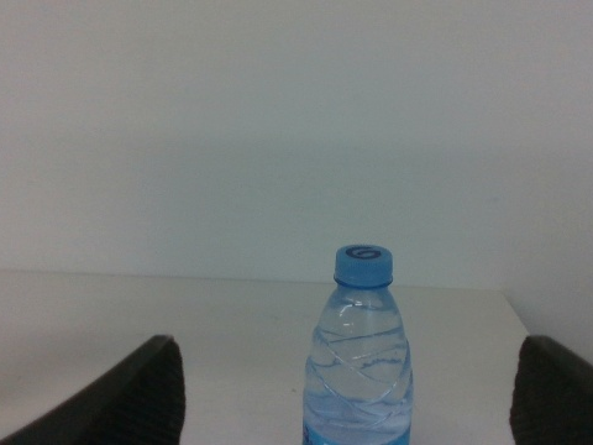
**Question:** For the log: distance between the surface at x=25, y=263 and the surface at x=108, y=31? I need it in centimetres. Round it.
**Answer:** Going straight from the surface at x=25, y=263 to the surface at x=108, y=31 covers 30 centimeters.

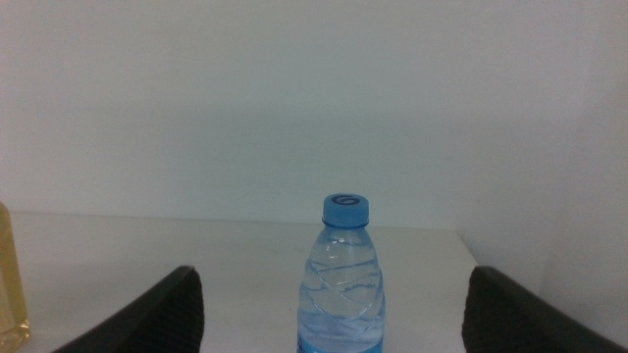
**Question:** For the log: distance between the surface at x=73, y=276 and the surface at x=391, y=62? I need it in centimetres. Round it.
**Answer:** Going straight from the surface at x=73, y=276 to the surface at x=391, y=62 covers 46 centimeters.

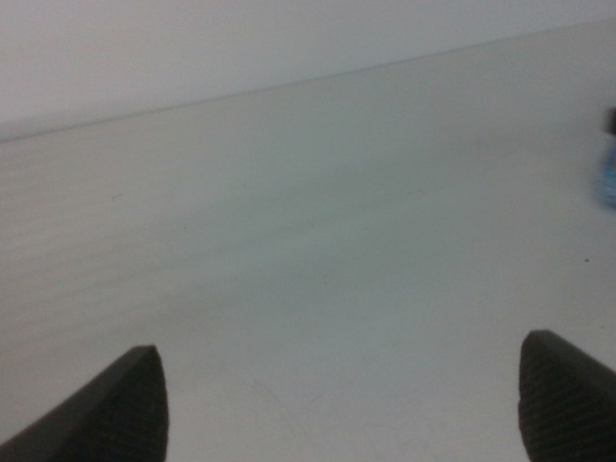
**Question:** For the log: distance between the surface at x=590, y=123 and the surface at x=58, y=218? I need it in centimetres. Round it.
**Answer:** Going straight from the surface at x=590, y=123 to the surface at x=58, y=218 covers 55 centimeters.

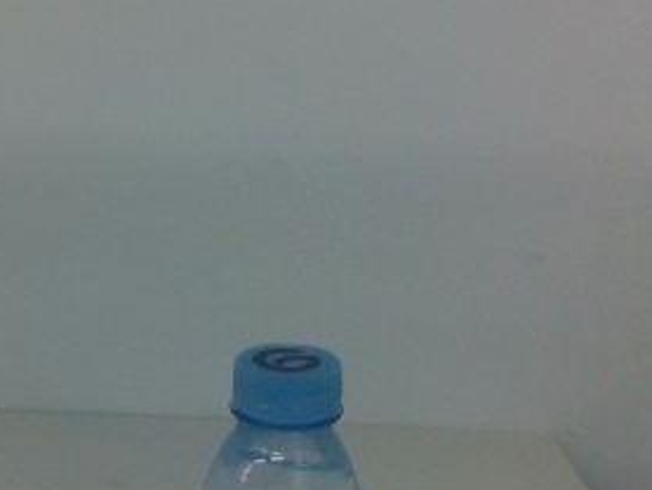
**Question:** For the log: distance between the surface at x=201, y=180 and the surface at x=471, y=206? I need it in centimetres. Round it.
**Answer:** Going straight from the surface at x=201, y=180 to the surface at x=471, y=206 covers 15 centimeters.

